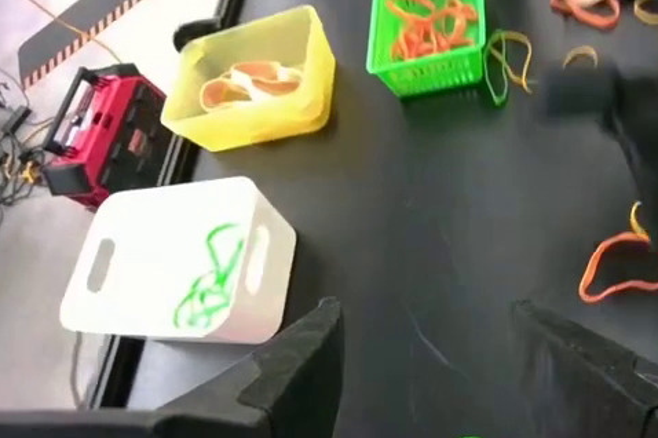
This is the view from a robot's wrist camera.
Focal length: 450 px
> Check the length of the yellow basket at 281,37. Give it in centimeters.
I'd say 20.3 centimeters.
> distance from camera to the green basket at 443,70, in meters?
0.425 meters, roughly.
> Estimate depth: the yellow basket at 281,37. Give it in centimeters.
About 51.7 centimeters from the camera.
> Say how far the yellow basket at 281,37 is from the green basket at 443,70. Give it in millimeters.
The distance is about 213 millimeters.
